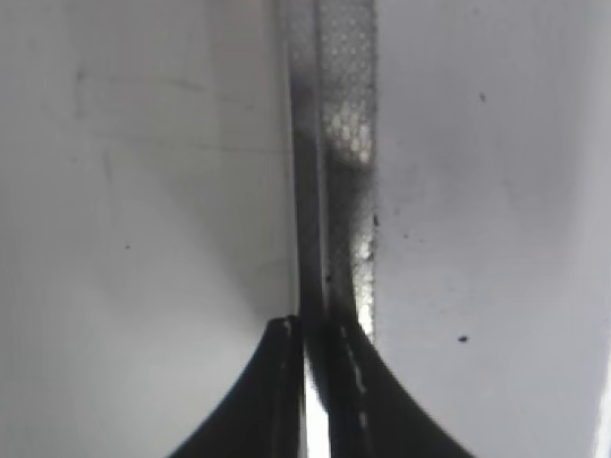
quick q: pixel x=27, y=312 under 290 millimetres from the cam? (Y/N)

Y

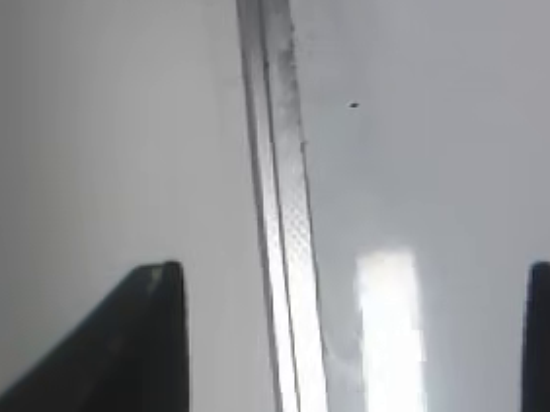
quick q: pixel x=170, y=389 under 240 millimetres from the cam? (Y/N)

Y

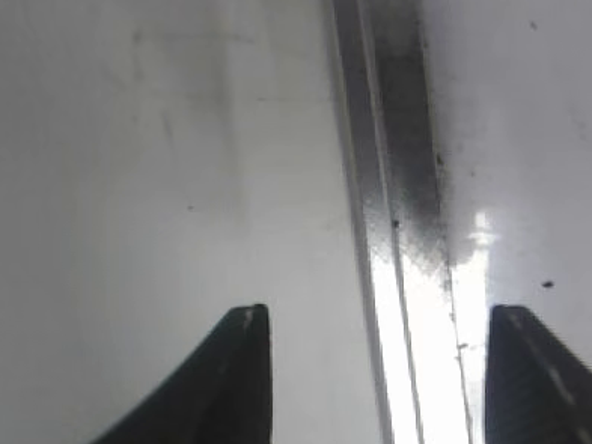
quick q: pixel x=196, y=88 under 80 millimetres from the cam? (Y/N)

N

